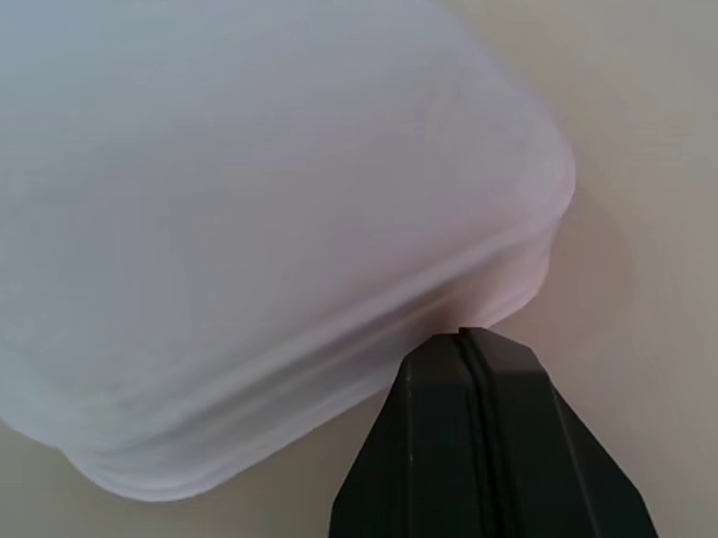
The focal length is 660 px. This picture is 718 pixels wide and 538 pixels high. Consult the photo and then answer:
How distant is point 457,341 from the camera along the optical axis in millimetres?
75

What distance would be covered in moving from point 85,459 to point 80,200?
33 millimetres

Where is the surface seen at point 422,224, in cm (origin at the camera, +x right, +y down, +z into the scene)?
(0.8, -0.6, 8.4)

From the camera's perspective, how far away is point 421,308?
0.08 m

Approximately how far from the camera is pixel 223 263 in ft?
0.27

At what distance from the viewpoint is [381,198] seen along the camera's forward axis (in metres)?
0.09

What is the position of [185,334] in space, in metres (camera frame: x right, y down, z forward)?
(-0.020, 0.008, 0.076)

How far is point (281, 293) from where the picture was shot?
0.08 m

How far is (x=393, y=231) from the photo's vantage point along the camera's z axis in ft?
0.28

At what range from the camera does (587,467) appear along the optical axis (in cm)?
6.2

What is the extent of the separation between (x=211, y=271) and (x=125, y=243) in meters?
0.01

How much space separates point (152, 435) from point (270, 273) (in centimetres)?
2.3

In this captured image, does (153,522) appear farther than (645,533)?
Yes

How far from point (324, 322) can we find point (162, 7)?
0.207 feet

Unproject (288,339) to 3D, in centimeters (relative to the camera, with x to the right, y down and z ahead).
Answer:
(-0.8, 0.8, 7.6)

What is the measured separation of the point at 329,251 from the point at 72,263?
0.03 meters

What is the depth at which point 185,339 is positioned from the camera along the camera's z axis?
76 millimetres

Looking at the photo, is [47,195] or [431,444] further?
[47,195]

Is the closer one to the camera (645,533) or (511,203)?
(645,533)

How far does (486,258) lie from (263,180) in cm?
3.1

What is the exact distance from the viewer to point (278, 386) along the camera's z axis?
78 millimetres
